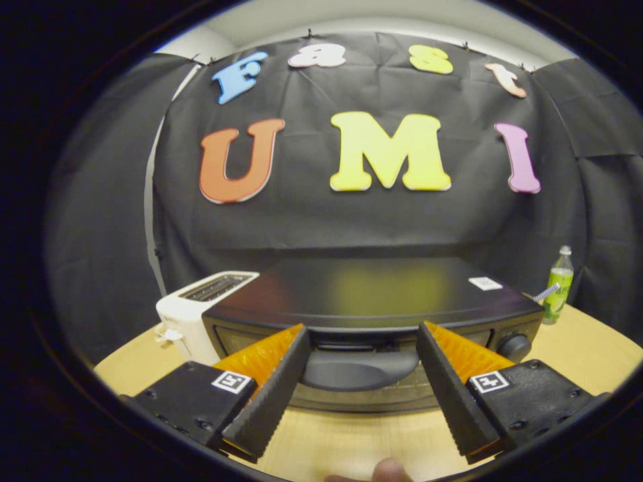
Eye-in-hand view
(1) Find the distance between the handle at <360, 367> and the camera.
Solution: around 11.8 centimeters
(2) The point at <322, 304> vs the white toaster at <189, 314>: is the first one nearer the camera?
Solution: yes
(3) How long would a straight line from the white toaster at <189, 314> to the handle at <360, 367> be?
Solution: around 22.2 centimeters
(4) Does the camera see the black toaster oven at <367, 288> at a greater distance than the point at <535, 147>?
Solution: no
